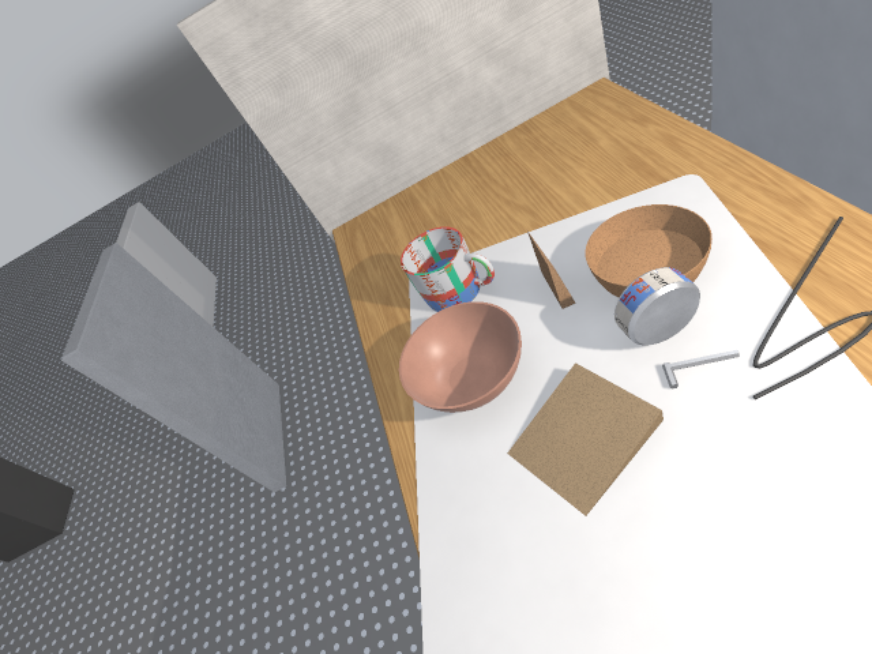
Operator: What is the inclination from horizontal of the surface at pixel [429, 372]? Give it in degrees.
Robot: 46°
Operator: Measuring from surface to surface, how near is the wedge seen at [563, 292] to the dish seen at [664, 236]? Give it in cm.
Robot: 3.7 cm
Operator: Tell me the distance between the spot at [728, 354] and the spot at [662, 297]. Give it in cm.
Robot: 9.2 cm
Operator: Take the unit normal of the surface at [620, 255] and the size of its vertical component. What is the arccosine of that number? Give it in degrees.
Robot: 0°
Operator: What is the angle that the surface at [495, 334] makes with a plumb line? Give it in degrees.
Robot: 40°
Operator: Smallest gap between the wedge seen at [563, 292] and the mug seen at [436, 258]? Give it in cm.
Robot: 5.9 cm
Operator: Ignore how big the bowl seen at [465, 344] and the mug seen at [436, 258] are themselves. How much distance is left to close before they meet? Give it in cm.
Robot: 4.2 cm
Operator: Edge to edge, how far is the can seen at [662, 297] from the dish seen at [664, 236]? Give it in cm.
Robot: 0.5 cm
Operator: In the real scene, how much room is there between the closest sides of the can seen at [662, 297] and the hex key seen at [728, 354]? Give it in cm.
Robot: 2.6 cm
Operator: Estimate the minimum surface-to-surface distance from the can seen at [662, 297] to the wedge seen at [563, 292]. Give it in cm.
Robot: 8.3 cm
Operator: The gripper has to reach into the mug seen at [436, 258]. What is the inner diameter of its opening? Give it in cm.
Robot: 8.8 cm
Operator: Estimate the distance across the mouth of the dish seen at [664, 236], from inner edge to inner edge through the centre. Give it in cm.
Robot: 14.0 cm
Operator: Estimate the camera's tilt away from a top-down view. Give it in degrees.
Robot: 46°
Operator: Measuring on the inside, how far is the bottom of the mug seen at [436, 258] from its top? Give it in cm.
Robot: 8.3 cm
